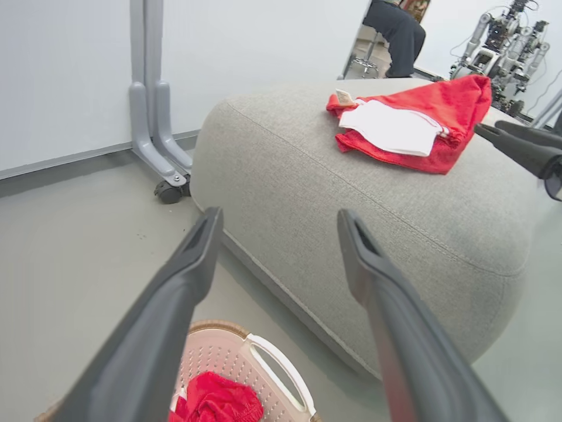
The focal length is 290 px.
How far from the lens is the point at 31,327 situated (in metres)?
0.441

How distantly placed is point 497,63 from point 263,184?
2849mm

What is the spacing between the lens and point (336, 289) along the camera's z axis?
0.410 meters

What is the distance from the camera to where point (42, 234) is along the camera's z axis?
566mm

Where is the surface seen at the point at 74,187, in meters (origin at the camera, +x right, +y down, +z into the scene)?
(-0.508, -0.058, 0.681)

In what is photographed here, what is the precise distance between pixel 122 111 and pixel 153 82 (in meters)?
0.104

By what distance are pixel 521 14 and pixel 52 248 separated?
11.162ft

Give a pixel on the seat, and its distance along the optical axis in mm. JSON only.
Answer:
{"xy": [363, 204], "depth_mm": 373}

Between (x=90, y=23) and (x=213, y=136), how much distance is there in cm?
35.5

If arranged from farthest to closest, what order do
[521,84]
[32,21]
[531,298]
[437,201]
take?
[521,84], [531,298], [32,21], [437,201]

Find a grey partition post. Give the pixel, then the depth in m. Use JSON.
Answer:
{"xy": [153, 117], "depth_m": 0.745}

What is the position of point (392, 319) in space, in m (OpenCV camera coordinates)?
(0.026, 0.026, 0.069)

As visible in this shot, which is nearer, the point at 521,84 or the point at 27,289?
the point at 27,289

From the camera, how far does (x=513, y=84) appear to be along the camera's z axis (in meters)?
2.856

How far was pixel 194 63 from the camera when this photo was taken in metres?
0.758

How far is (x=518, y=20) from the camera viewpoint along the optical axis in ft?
7.085

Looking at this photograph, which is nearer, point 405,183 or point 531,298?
point 405,183

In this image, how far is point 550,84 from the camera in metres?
2.758

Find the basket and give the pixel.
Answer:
(271, 363)

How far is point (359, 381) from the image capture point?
52.7 cm
